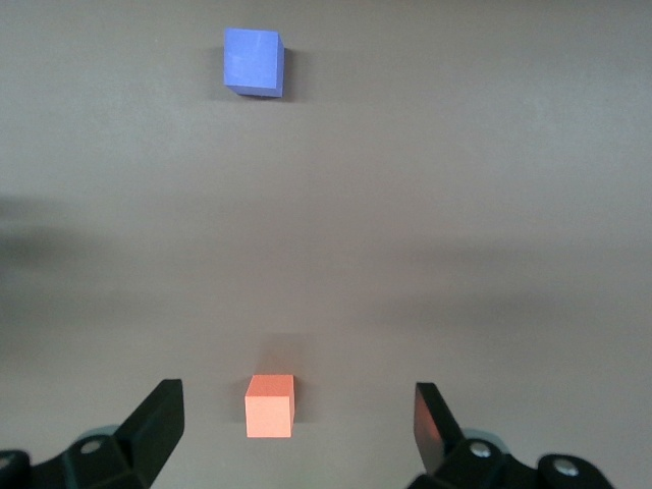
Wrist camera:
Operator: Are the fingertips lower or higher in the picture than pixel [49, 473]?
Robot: higher
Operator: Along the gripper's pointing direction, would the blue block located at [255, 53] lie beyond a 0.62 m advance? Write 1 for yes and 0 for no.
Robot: 0
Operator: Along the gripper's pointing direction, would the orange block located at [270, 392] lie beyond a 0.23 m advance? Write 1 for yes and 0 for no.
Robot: 1
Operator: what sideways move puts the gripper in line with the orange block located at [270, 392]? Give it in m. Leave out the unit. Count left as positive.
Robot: 0.066
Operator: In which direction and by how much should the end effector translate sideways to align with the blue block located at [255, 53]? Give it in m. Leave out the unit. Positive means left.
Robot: 0.068
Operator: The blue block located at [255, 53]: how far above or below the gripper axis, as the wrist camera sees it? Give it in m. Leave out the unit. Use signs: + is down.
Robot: -0.242
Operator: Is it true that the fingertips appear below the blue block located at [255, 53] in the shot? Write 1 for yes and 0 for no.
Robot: 1
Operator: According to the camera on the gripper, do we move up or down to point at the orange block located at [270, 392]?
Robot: down
